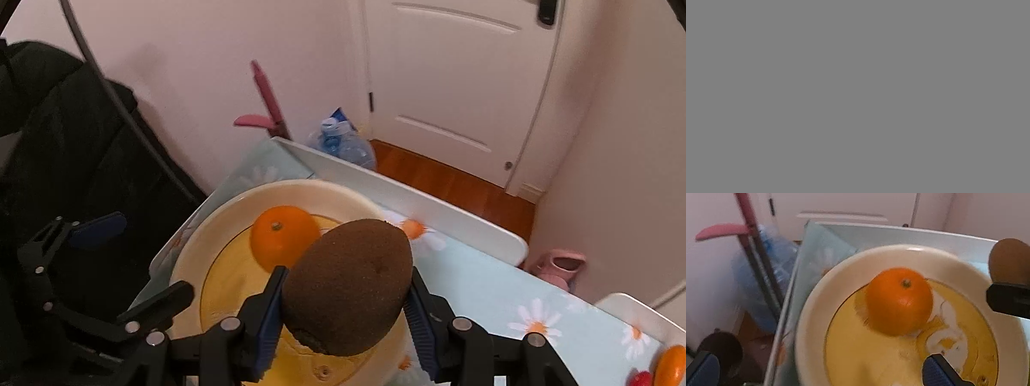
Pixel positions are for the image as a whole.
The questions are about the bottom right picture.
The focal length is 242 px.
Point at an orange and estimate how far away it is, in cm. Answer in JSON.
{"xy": [900, 306], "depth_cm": 17.2}
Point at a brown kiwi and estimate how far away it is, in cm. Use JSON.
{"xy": [1018, 267], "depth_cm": 11.1}
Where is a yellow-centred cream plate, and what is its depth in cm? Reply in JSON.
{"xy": [812, 359], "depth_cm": 16.9}
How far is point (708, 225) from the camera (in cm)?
77.7
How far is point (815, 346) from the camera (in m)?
0.181
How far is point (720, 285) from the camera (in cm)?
89.9
